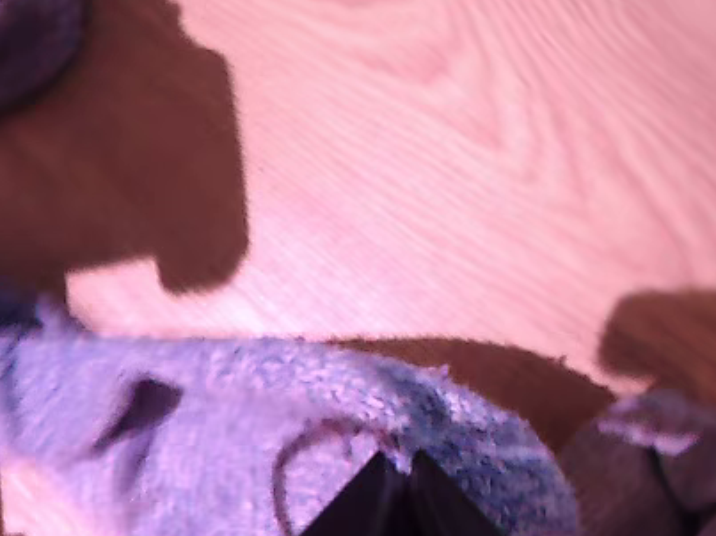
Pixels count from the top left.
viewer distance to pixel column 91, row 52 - 0.277 m
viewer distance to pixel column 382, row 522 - 0.104 m
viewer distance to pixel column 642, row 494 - 0.193 m
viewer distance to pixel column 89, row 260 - 0.265 m
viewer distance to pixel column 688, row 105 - 0.251 m
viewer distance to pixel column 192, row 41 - 0.273 m
